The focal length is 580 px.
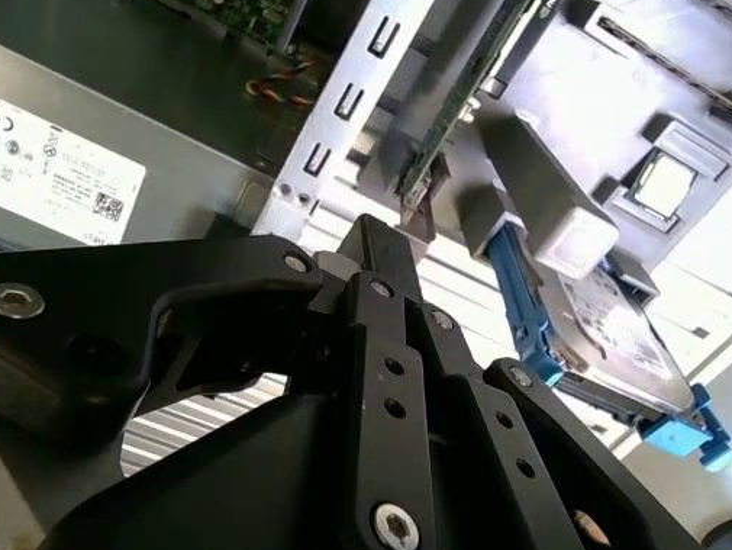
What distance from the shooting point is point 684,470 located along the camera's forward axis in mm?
1783

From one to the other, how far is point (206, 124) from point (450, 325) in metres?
0.140

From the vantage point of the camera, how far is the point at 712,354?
0.461 meters

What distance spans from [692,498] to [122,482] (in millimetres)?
2193

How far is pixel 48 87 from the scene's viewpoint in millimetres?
191

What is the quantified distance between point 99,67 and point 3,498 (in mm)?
188

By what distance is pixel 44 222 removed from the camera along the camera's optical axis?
0.718 ft

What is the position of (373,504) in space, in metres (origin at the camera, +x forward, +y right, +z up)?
(0.064, 0.001, -0.026)

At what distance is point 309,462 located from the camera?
0.247ft

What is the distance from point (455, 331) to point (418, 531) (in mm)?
64

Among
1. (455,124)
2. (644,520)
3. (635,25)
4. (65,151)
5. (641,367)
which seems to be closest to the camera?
(644,520)

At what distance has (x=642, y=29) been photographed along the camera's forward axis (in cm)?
32.1

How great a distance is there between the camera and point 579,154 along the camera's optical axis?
36.1 centimetres

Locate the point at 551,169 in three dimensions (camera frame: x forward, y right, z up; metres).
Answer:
(0.278, 0.090, 0.051)

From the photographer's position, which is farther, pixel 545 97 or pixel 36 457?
pixel 545 97

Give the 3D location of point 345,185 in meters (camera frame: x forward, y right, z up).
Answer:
(0.380, -0.014, 0.060)

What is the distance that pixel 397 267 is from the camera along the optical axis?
0.141 meters

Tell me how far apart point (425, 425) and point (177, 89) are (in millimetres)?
196

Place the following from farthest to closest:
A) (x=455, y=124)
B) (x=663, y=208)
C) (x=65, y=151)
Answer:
(x=663, y=208)
(x=455, y=124)
(x=65, y=151)

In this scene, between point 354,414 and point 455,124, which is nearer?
point 354,414

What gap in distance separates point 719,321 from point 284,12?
0.386 m

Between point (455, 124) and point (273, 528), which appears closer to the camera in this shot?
point (273, 528)

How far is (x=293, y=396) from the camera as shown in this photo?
8.7 centimetres
